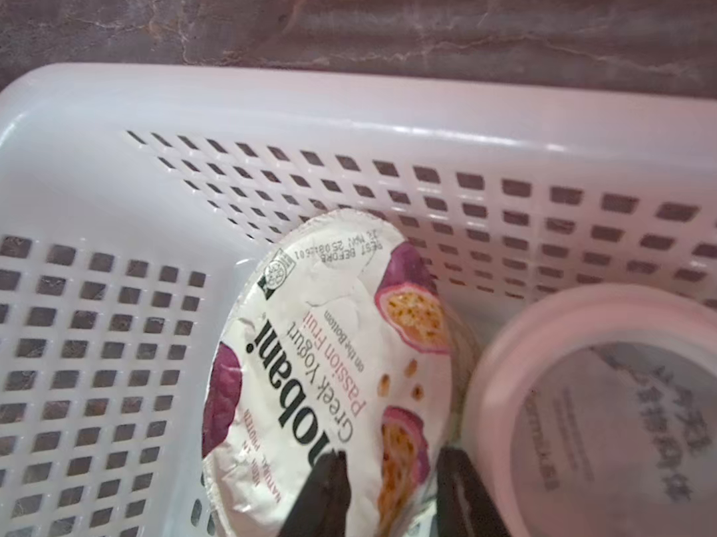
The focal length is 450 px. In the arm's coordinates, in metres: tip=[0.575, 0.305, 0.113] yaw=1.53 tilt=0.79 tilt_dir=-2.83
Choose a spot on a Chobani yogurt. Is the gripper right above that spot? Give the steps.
Chobani yogurt: at (306, 385)
Spot straight below the gripper: (406, 465)
Gap right in the image ≈ -0.035 m
Gap up in the image ≈ 0.016 m
Image right, in the arm's axes = (cos(yaw), sin(yaw)) = (cos(1.53), sin(1.53)) = (0.041, 0.999)
Image up, in the arm's axes = (-sin(yaw), cos(yaw)) = (-0.999, 0.041)
Move = gap right * image right + gap up * image up = -0.035 * (0.041, 0.999) + 0.016 * (-0.999, 0.041) = (-0.017, -0.034) m
Goal = tip + move = (0.575, 0.305) + (-0.017, -0.034) = (0.558, 0.271) m
Length of the move = sqrt((-0.017)^2 + (-0.034)^2) = 0.038 m
Lined up (within 0.02 m)? 0.038 >= 0.02, so no
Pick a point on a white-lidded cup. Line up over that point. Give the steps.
White-lidded cup: at (653, 455)
Spot straight below the gripper: (406, 465)
Gap right in the image ≈ 0.054 m
Gap up in the image ≈ 0.005 m
Image right, in the arm's axes = (cos(yaw), sin(yaw)) = (cos(1.53), sin(1.53)) = (0.041, 0.999)
Image up, in the arm's axes = (-sin(yaw), cos(yaw)) = (-0.999, 0.041)
Move = gap right * image right + gap up * image up = 0.054 * (0.041, 0.999) + 0.005 * (-0.999, 0.041) = (-0.003, 0.054) m
Goal = tip + move = (0.575, 0.305) + (-0.003, 0.054) = (0.572, 0.359) m
Length of the move = sqrt((-0.003)^2 + 0.054^2) = 0.054 m
Lined up before moving (within 0.02 m)? 0.054 >= 0.02, so no
